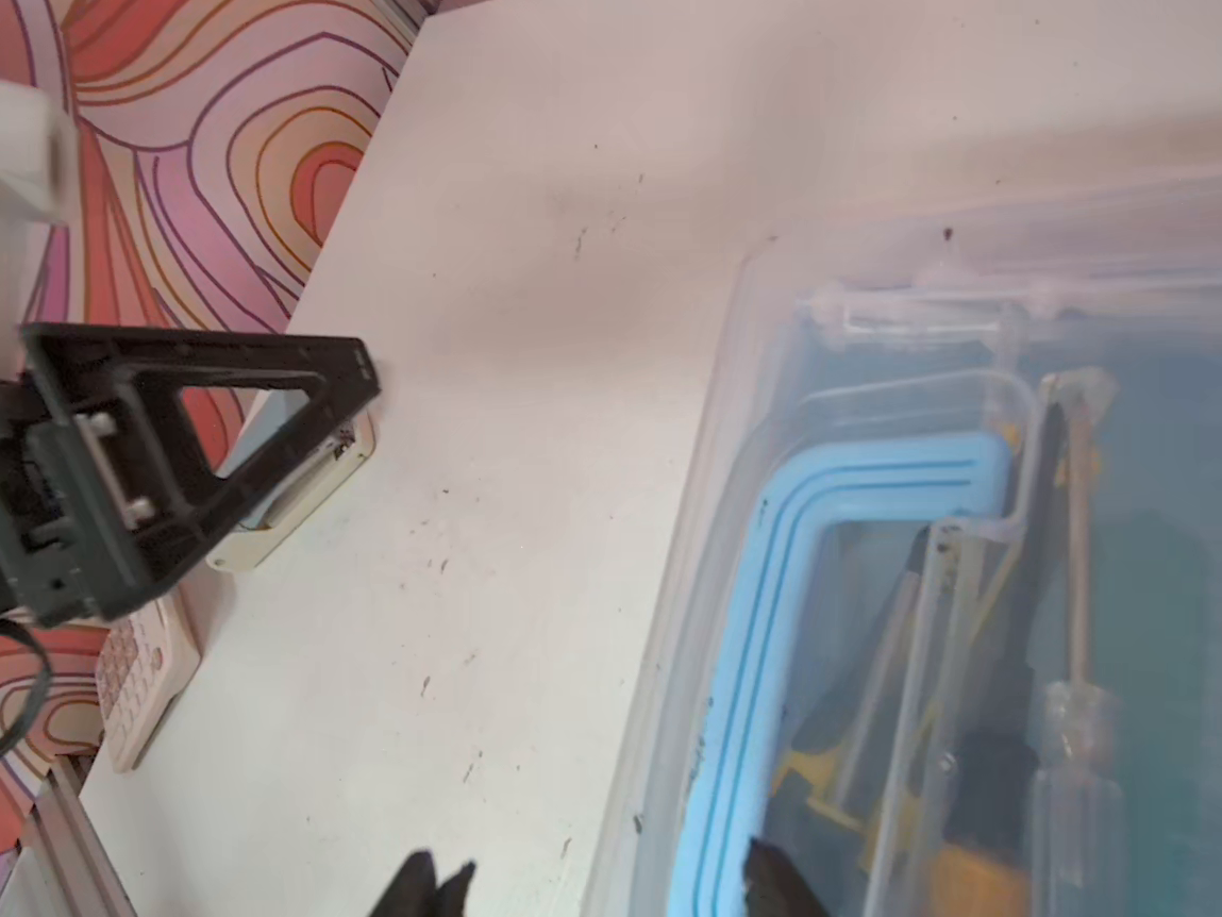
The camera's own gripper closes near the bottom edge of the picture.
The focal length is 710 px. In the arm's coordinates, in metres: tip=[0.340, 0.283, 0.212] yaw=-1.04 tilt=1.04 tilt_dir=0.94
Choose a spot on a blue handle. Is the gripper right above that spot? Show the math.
Blue handle: at (791, 553)
Going straight down, the gripper lands at: (905, 858)
Offset right in the picture ≈ 0.014 m, ignoring height (the point only appears left of the landing spot because of the viewpoint)
Offset up in the picture ≈ 0.062 m
Picture right, in the arm's axes = (cos(yaw), sin(yaw)) = (cos(-1.04), sin(-1.04)) = (0.506, -0.862)
Picture up, in the arm's axes = (-sin(yaw), cos(yaw)) = (0.862, 0.506)
Move = offset right × picture right + offset up × picture up = 0.014 × (0.506, -0.862) + 0.062 × (0.862, 0.506) = (0.061, 0.019) m
New position = tip + move = (0.340, 0.283) + (0.061, 0.019) = (0.401, 0.302) m
Distance to move = √(0.061² + 0.019²) = 0.064 m
Lined up (within 0.02 m)? 0.064 ≥ 0.02, so no
